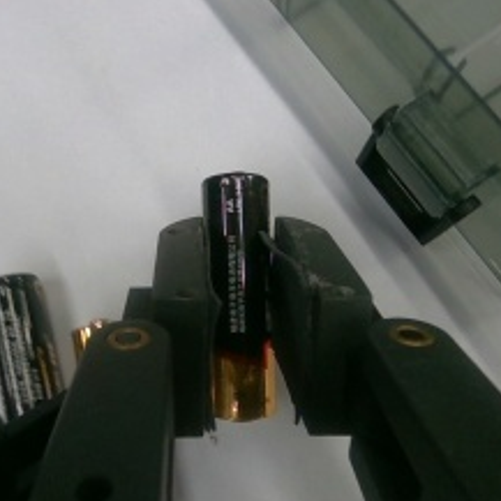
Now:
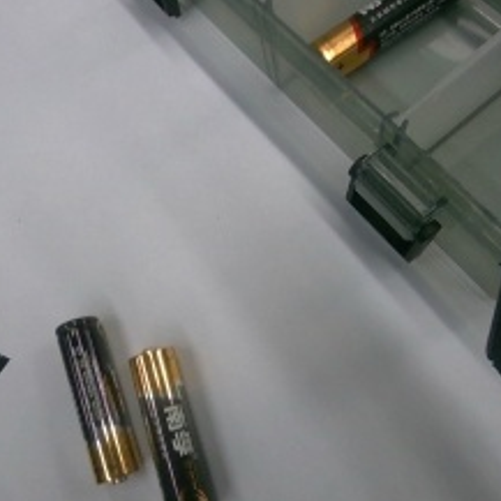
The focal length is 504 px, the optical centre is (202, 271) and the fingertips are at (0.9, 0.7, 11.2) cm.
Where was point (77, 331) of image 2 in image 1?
[9, 290]
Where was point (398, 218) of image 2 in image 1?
[429, 187]
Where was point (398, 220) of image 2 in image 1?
[429, 190]
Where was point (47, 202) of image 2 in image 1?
out of view
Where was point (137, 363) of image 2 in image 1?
[82, 337]
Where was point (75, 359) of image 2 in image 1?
[2, 324]
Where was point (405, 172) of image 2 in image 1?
[448, 128]
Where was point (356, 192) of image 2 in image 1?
[376, 152]
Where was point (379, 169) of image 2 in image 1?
[418, 122]
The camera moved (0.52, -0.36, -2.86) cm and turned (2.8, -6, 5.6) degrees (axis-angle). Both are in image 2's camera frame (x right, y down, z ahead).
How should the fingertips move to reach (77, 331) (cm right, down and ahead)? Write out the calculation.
In image 1: (9, 290)
Lens distortion: small
With the camera's turn undone = (9, 290) rotated by (-2.8, 6, -5.6) degrees = (71, 329)
Disparity in x = 71 - 77 = -6 px, too small to triangulate
Depth by eye ≈ 15.4 cm
Right of the camera = (x - centre x) · depth / focal length = (77 - 202) · 15.4 / 504 = -3.8 cm
Down from the camera = (y - centre y) · depth / focal length = (331 - 271) · 15.4 / 504 = 1.8 cm
Offset = (right, down, depth) - fingertips = (-3.8, 1.8, 15.4) - (0.9, 0.7, 11.2) = (-4.7, 1.1, 4.2) cm
Would the fingertips close on that exact spot? no
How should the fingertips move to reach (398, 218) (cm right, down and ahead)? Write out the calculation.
In image 1: (429, 187)
Lens distortion: small
With the camera's turn undone = (429, 187) rotated by (-2.8, 6, -5.6) degrees = (485, 183)
Disparity in x = 485 - 398 = 87 px
Pixels from centre = 485 - 202 = 283 px
Depth = (focal length · move right - pixels from centre · move ahead) / disparity = (504 · 0.52 - 283 · (-2.86)) / 87 = (262.08 - (-809.38)) / 87 = 1071.46 / 87 = 12.3 cm
Right of the camera = (x - centre x) · depth / focal length = (398 - 202) · 12.3 / 504 = 4.8 cm
Down from the camera = (y - centre y) · depth / focal length = (218 - 271) · 12.3 / 504 = -1.3 cm
Offset = (right, down, depth) - fingertips = (4.8, -1.3, 12.3) - (0.9, 0.7, 11.2) = (3.9, -2.0, 1.1) cm
Would the fingertips close on that exact spot? no
